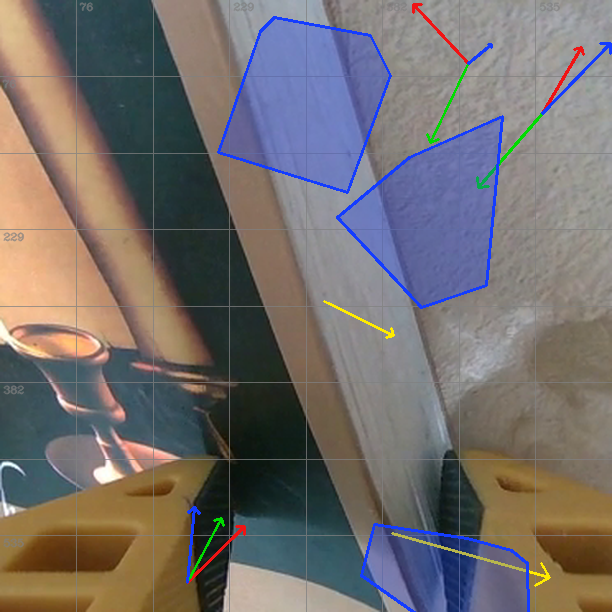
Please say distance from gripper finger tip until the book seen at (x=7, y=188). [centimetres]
5.9 centimetres.

